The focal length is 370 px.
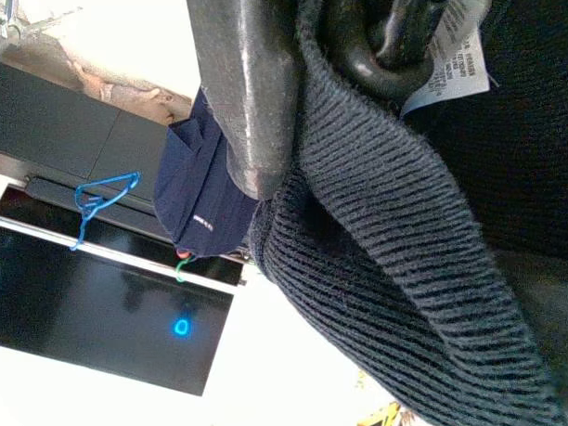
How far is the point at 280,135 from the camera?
0.208 ft

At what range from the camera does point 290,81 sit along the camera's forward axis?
0.188 ft

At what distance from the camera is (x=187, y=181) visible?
0.93m

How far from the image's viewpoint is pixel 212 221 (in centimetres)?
94.1

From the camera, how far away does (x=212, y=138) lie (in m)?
0.94

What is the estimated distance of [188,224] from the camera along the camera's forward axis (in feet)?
3.08

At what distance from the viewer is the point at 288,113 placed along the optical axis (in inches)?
2.43

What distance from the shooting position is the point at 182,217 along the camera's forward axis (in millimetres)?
932

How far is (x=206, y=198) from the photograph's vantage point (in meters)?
0.94
